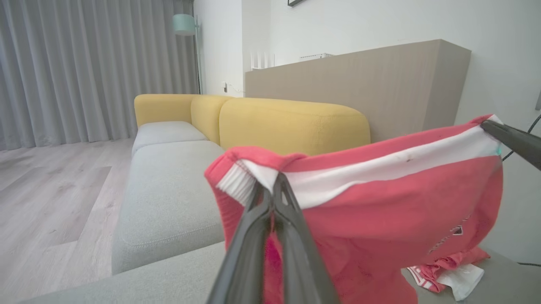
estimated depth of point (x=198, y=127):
2347 mm
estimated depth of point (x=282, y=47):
1759 mm
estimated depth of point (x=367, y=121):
844 mm
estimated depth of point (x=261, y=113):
1024 mm
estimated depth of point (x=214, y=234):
616 mm
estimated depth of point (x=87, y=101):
2844 mm
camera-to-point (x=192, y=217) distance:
631 mm
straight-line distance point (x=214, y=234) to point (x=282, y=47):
1674 mm
